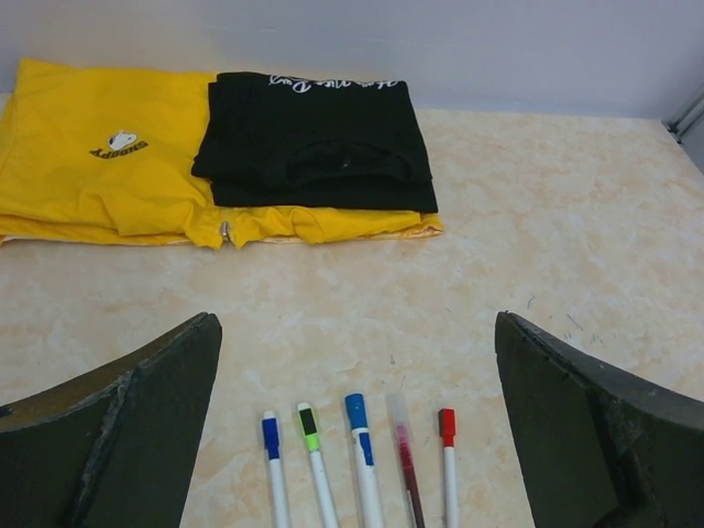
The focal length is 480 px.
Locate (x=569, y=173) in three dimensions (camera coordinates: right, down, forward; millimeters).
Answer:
(320, -134, 693)

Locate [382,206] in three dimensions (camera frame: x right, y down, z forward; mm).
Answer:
(35, -66, 541)

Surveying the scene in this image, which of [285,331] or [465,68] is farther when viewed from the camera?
[465,68]

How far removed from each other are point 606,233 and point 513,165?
15.7 centimetres

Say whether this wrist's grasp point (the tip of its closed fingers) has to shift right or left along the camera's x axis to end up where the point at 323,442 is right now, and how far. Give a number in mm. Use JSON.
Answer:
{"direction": "left", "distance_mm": 26}

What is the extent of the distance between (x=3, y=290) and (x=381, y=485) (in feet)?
1.255

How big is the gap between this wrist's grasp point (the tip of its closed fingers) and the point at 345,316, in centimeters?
34.0

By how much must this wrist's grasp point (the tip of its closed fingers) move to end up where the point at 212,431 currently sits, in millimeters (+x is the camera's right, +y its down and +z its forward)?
(-119, 122, 251)

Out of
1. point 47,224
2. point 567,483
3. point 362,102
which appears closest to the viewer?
point 567,483

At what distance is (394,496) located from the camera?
15.66 inches

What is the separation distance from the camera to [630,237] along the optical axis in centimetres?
63.9

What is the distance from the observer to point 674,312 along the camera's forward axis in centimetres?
57.5

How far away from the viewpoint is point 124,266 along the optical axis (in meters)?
0.472

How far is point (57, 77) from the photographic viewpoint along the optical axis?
0.561 metres

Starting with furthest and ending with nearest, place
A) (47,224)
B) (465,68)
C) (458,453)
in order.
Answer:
(465,68) → (47,224) → (458,453)

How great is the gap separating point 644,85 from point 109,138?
2.680ft

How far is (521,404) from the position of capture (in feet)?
0.407

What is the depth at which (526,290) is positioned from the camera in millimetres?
550

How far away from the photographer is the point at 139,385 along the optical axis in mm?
94

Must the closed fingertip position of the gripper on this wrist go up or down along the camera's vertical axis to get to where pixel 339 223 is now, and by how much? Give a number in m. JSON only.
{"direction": "up", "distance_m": 0.063}

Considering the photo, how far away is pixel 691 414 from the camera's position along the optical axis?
0.257ft

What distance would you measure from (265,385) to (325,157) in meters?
0.271

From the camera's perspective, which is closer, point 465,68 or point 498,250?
point 498,250

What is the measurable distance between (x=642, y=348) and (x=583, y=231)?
169 millimetres

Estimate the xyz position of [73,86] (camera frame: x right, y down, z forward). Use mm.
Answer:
(-330, -210, 561)

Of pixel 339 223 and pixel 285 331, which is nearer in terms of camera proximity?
pixel 285 331

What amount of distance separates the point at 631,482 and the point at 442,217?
20.91 inches
